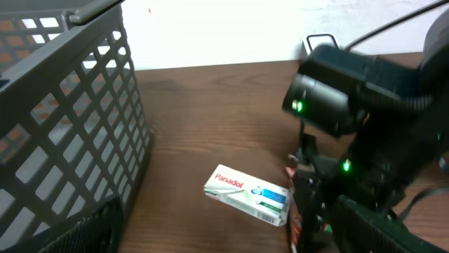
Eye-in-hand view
**How much further along its pointing direction must the tool tip go to reach the level of the Panadol box at <233, 187>?
[a] 20.2 cm
[b] 39.7 cm**
a

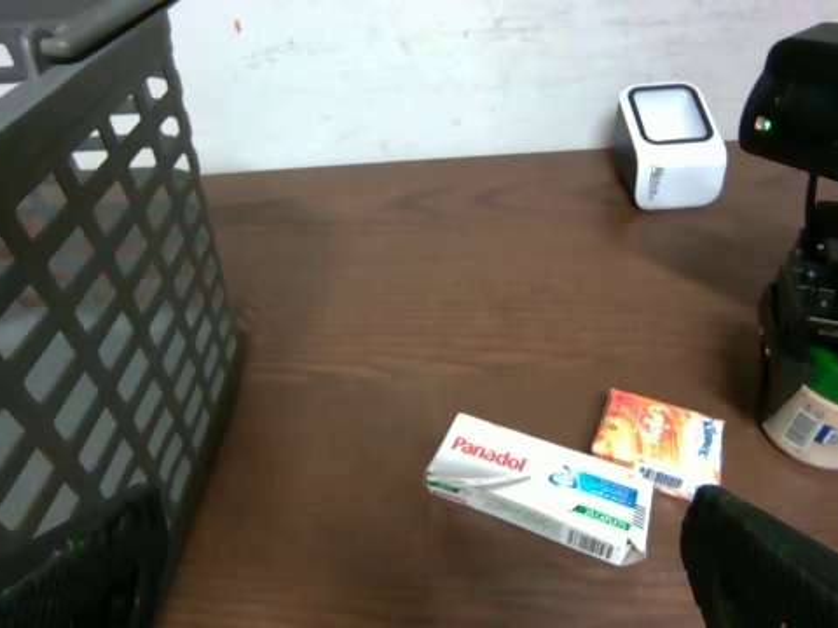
**How much further along its pointing direction must the tool tip go to reach the level of the rounded labelled container at <831, 426>?
[a] 11.4 cm
[b] 19.3 cm**
b

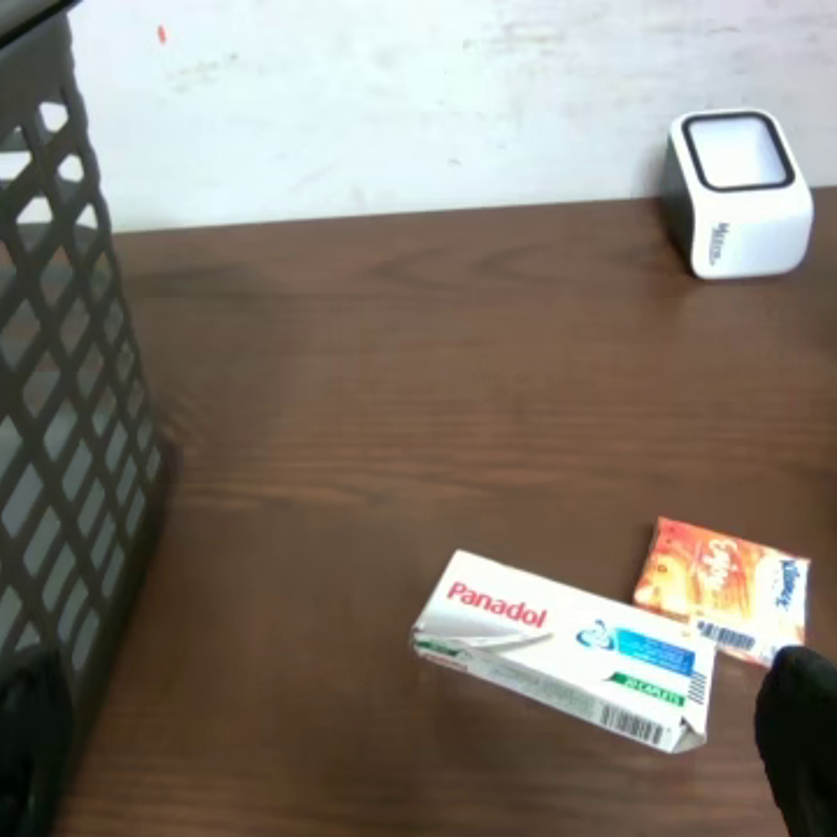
**How much further along its pointing direction must the tool tip go to reach the level of the white cardboard Panadol box at <589, 654>?
[a] 36.7 cm
[b] 18.1 cm**
b

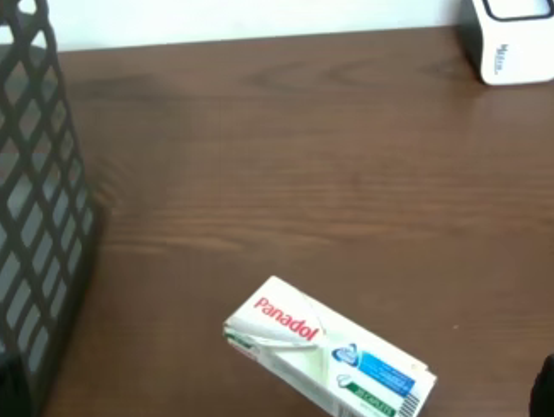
**How much further along its pointing direction must the tool tip go to reach the level of the Panadol box at <349, 371>?
[a] 17.6 cm
[b] 9.2 cm**
a

